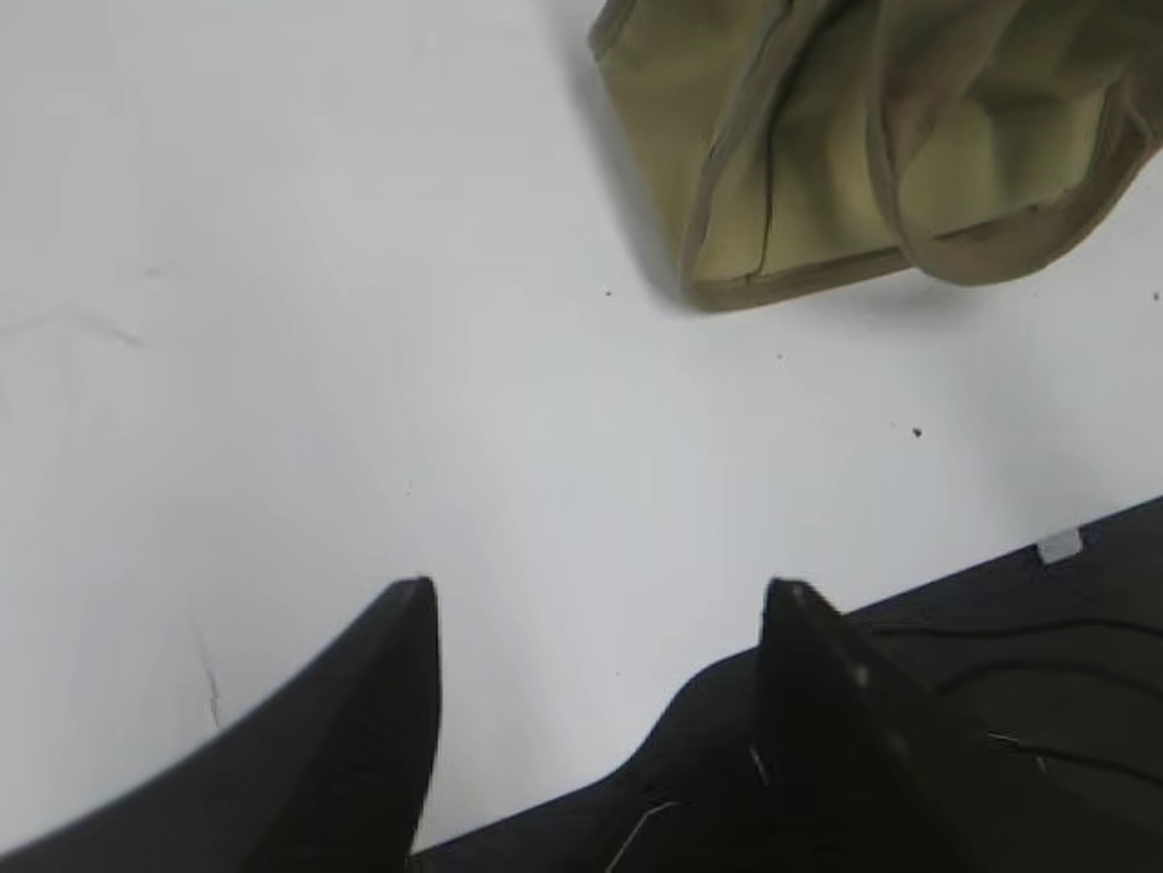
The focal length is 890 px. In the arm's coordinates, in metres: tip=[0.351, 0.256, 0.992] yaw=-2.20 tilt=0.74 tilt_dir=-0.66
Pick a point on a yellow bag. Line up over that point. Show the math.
Yellow bag: at (818, 148)
Going straight down, the gripper lands at: (572, 730)
Error right in the picture: about 0.093 m
Error up in the picture: about 0.215 m
Picture right, in the arm's axes = (cos(yaw), sin(yaw)) = (cos(-2.20), sin(-2.20)) = (-0.589, -0.808)
Picture up, in the arm's axes = (-sin(yaw), cos(yaw)) = (0.808, -0.589)
Move = error right * picture right + error up * picture up = 0.093 * (-0.589, -0.808) + 0.215 * (0.808, -0.589) = (0.119, -0.202) m
Target = tip + move = (0.351, 0.256) + (0.119, -0.202) = (0.470, 0.054) m
Length of the move = sqrt(0.119^2 + (-0.202)^2) = 0.234 m
Already lined up (within 0.02 m)? 0.234 >= 0.02, so no
